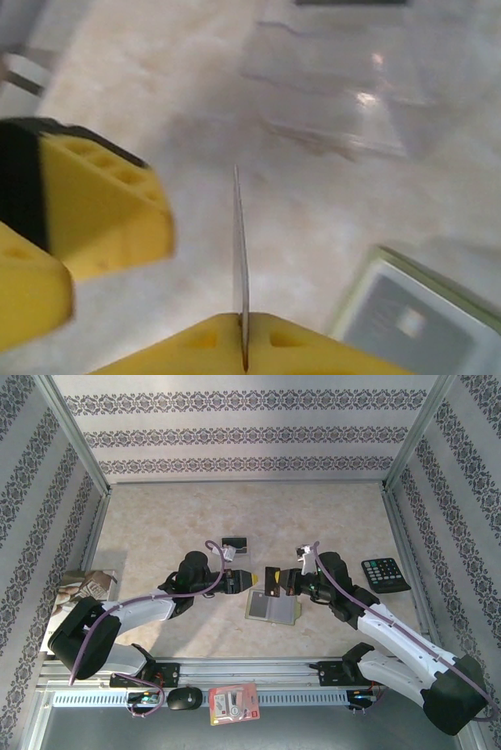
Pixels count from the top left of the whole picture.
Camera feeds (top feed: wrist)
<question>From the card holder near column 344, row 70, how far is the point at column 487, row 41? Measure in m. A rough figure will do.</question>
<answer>Around 0.08 metres.</answer>
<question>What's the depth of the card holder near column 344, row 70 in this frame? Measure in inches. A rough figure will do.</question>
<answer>That's 13 inches.</answer>
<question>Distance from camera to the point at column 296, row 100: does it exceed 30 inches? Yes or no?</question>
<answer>no</answer>
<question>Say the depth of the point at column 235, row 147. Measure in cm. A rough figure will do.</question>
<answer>Approximately 36 centimetres.</answer>
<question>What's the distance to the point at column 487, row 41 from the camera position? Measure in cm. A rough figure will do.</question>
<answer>Maybe 27 centimetres.</answer>
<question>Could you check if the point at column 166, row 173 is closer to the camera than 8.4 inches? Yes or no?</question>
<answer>no</answer>
